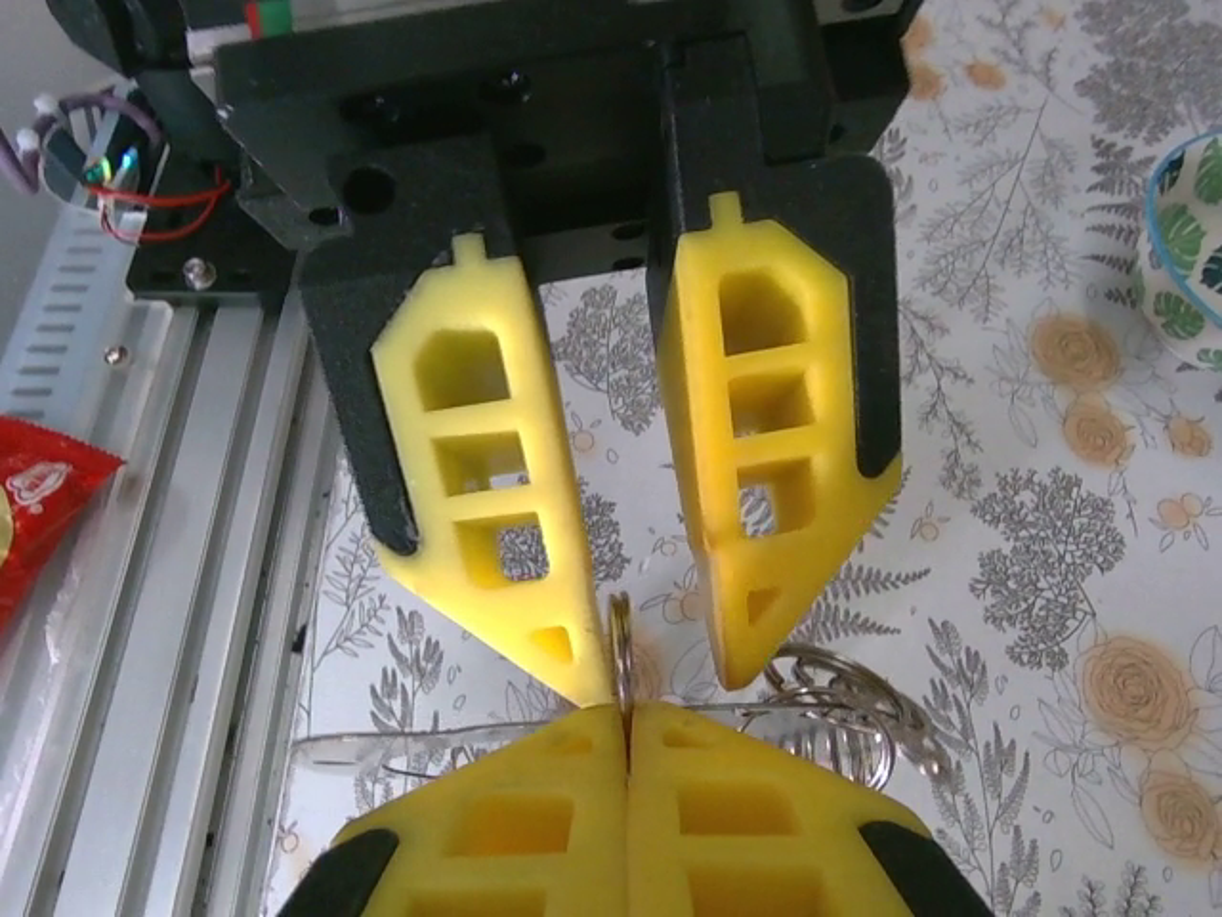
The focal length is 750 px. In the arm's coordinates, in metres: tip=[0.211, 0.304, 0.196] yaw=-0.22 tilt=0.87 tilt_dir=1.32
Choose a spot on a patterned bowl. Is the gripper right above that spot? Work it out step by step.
Patterned bowl: pixel (1177, 272)
Where the gripper would land: (603, 779)
Gap right in the image ≈ 0.221 m
Gap up in the image ≈ 0.172 m
Image right, in the arm's axes = (cos(yaw), sin(yaw)) = (cos(-0.22), sin(-0.22)) = (0.976, -0.218)
Image up, in the arm's axes = (-sin(yaw), cos(yaw)) = (0.218, 0.976)
Move = gap right × image right + gap up × image up = 0.221 × (0.976, -0.218) + 0.172 × (0.218, 0.976) = (0.253, 0.120) m
Target = tip + move = (0.211, 0.304) + (0.253, 0.120) = (0.464, 0.424) m
Distance to move = √(0.253² + 0.120²) = 0.280 m
Lined up (within 0.02 m)? 0.280 ≥ 0.02, so no
